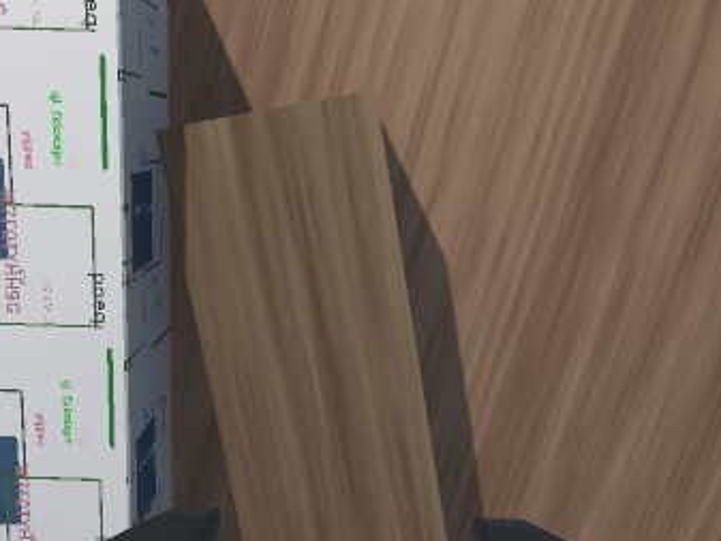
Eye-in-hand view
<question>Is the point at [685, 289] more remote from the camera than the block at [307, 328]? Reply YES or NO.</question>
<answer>YES</answer>
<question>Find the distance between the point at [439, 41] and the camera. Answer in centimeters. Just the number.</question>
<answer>29.4</answer>
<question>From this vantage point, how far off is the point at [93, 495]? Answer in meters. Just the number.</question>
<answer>0.245</answer>
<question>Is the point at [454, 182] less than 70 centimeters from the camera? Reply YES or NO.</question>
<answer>YES</answer>
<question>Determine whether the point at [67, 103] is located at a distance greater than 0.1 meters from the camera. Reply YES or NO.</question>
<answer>YES</answer>
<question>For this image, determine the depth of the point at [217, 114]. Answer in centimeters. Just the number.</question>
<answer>29.5</answer>
